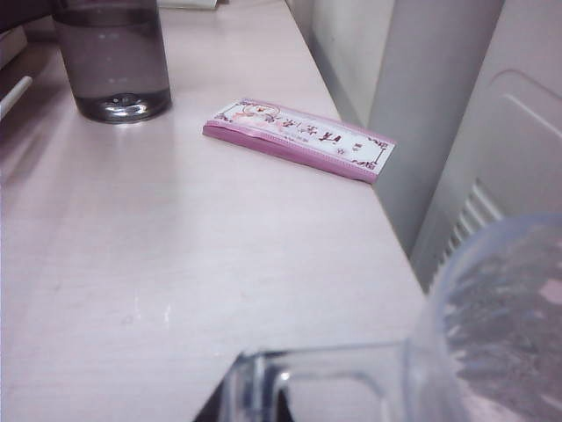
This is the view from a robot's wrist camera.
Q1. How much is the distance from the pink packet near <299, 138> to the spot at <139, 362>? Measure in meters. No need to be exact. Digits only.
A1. 0.18

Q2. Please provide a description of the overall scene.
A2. A pale work surface extends away from the camera, with a dark translucent cup on the left and a pink and white packet near the right edge. A clear, rounded plastic object appears close to the camera at the lower right. Grey and whitish panels, one of them with vent-like slots, stand beside the surface.

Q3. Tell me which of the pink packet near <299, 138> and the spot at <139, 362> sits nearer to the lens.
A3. spot at <139, 362>

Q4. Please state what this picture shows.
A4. The picture shows a pale tabletop holding a dark see-through cup and a flat pink and white packet, with a clear plastic object in the foreground.

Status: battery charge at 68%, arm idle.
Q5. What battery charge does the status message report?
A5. 68%

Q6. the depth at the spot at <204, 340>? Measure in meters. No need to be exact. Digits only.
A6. 0.17

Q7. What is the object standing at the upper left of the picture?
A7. A dark, see-through cup.

